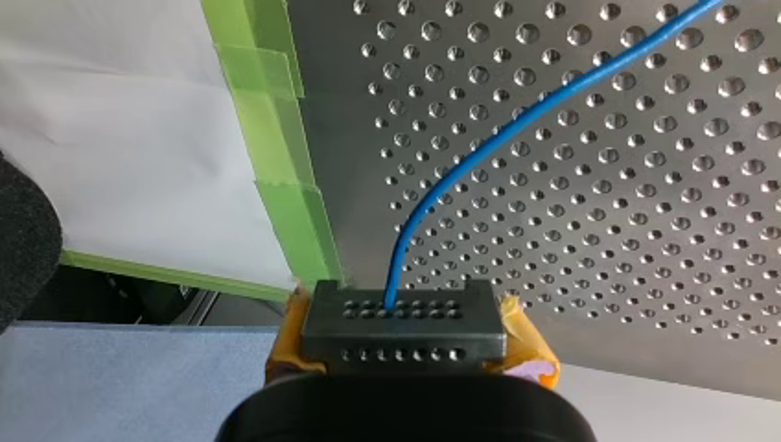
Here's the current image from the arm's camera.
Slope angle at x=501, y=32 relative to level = 0 degrees
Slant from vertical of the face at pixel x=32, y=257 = 26 degrees
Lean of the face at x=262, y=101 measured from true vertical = 90 degrees
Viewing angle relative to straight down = 51 degrees
